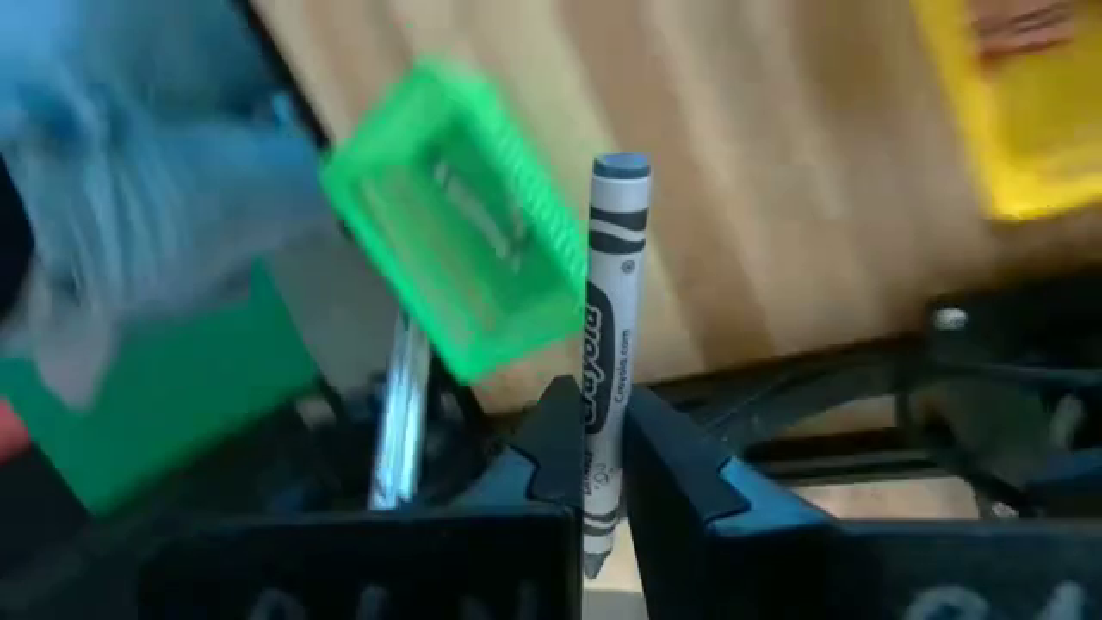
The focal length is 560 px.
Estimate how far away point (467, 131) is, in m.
0.330
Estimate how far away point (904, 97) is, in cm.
23.6
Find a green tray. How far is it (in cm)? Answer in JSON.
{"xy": [458, 217], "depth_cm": 35.9}
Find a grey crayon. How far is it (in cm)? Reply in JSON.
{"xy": [613, 328], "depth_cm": 8.6}
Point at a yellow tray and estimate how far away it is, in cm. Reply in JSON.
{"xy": [1016, 104], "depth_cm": 21.5}
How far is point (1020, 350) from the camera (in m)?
0.234
